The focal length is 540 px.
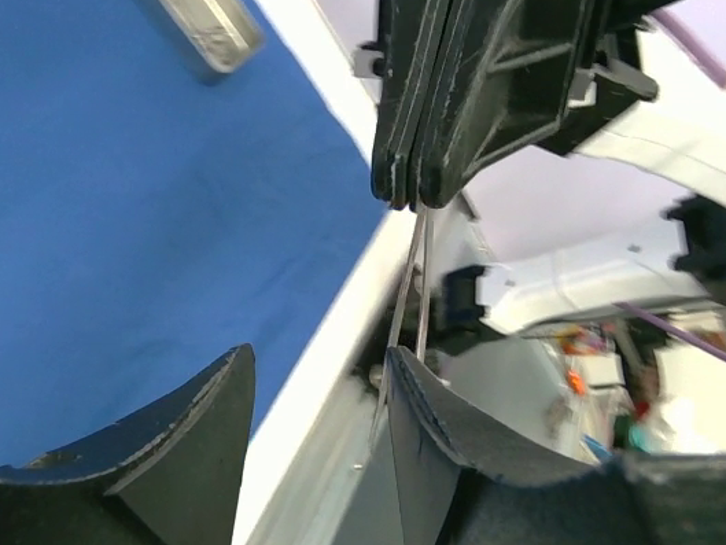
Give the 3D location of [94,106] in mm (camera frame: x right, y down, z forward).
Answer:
(-221, -137, 437)

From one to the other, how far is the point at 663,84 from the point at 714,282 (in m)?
0.202

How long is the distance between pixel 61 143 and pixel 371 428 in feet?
1.375

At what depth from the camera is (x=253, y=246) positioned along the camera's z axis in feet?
1.737

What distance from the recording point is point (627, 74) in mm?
270

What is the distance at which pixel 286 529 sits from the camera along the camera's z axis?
48.8 centimetres

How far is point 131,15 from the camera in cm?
48.7

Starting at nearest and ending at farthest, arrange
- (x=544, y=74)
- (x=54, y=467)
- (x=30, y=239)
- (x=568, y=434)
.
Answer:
(x=54, y=467), (x=544, y=74), (x=30, y=239), (x=568, y=434)

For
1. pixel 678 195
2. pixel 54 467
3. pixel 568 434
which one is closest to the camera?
pixel 54 467

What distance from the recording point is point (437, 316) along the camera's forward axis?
0.624m

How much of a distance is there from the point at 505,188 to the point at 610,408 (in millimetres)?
865

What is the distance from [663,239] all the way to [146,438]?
1.552ft

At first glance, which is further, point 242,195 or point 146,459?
point 242,195

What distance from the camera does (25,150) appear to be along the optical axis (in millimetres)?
387

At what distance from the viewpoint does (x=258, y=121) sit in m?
0.576

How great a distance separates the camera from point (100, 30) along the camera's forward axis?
45.9cm

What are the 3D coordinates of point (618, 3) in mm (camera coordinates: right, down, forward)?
(111, -117, 242)

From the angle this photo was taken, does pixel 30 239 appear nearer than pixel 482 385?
Yes

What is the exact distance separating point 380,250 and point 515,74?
0.534 m

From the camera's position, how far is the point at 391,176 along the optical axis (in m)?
0.119

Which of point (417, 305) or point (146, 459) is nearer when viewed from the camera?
point (146, 459)

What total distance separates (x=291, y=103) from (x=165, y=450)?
1.944 feet

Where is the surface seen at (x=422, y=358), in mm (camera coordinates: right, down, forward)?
(72, 106, 663)
